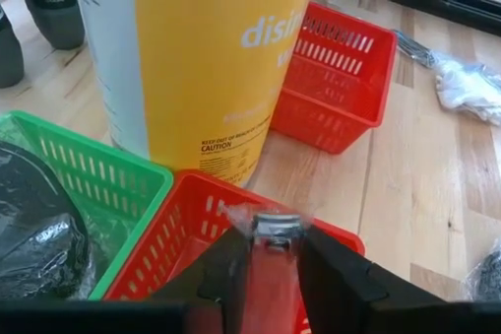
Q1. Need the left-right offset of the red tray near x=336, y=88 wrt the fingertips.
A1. right: 87 mm

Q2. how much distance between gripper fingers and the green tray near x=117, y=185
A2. 136 mm

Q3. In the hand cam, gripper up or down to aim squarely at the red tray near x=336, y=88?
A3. up

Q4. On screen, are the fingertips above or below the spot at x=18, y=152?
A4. below

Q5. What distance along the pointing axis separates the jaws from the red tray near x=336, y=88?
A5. 269 mm

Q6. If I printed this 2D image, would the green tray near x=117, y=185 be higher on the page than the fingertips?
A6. yes

